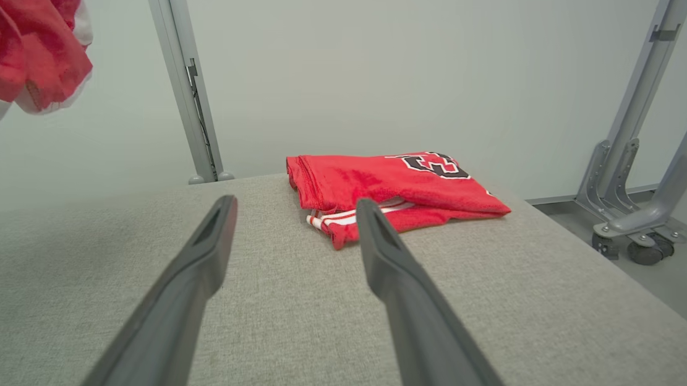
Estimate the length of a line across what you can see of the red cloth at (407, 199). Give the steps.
True size ≈ 20.6 cm
Endpoints: (300, 202), (495, 197)
Apparent size = √((495 − 300)² + (202 − 197)²) = 195 px
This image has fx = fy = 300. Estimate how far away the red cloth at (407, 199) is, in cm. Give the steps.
Depth = focal length × true size ÷ apparent size = 300 × 20.6 ÷ 195 = 31.7 cm
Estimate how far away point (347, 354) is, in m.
0.191
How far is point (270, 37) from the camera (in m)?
0.589
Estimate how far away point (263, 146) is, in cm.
69.8
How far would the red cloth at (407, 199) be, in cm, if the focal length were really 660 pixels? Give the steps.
Depth = focal length × true size ÷ apparent size = 660 × 20.6 ÷ 195 = 69.7 cm
